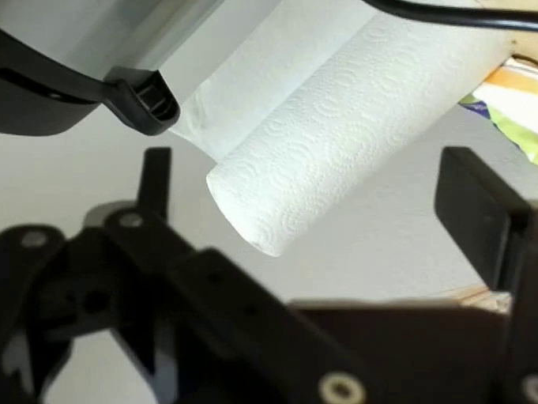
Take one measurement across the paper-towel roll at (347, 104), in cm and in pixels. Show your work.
Real span ≈ 10.1 cm
Edges: (317, 70), (392, 155)
Apparent span = √((392 - 317)² + (155 - 70)²) = 113 px
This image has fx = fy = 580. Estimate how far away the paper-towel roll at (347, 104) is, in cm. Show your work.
Distance = focal length · real span / apparent span = 580 · 10.1 / 113 = 51.8 cm
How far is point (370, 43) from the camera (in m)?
0.511
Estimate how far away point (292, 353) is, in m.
0.075
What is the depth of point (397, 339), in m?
0.089
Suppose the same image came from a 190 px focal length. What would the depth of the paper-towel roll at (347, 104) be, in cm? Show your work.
Distance = focal length · real span / apparent span = 190 · 10.1 / 113 = 17.0 cm
